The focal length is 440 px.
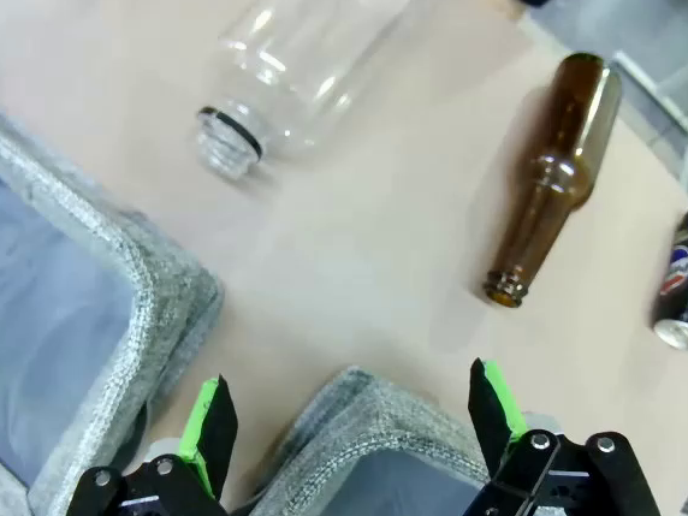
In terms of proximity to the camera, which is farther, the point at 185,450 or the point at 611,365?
the point at 611,365

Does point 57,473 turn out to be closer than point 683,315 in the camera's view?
Yes

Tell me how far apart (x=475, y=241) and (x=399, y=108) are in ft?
0.308

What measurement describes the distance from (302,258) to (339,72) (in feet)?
0.388

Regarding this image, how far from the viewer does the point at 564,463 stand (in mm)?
87

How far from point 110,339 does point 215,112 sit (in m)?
0.138

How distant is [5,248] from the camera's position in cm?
20.0

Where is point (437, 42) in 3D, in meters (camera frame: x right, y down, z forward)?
(0.064, -0.148, 0.271)

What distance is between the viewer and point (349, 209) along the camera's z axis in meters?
0.248

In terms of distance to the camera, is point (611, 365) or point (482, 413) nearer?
point (482, 413)

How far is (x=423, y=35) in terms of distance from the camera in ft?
0.887

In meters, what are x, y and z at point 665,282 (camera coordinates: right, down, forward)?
(0.255, 0.016, 0.281)

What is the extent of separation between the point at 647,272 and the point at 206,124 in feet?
1.077

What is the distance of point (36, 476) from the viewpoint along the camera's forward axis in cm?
18.6

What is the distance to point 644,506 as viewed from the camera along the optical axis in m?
0.064

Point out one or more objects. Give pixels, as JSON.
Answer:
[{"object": "brown glass bottle", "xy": [552, 179]}]

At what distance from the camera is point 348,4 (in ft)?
0.867

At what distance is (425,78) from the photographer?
26.6 cm
